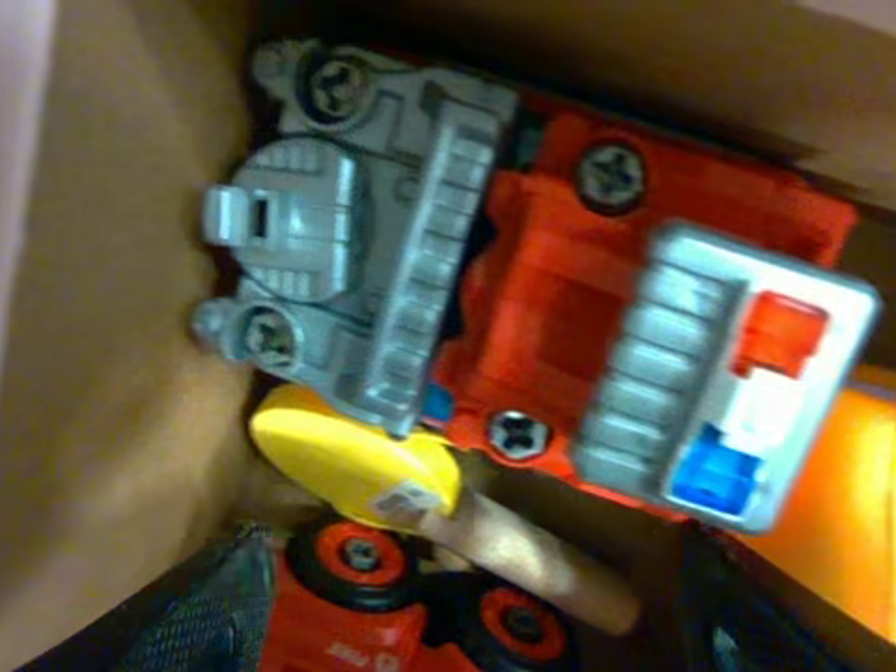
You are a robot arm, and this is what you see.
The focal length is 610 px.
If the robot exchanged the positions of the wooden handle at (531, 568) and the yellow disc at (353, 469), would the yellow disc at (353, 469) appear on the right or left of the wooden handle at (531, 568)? right
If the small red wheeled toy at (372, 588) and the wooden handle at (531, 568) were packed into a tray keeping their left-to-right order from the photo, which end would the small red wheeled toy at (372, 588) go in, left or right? left
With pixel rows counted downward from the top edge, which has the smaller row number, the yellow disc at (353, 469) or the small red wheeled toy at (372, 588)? the yellow disc
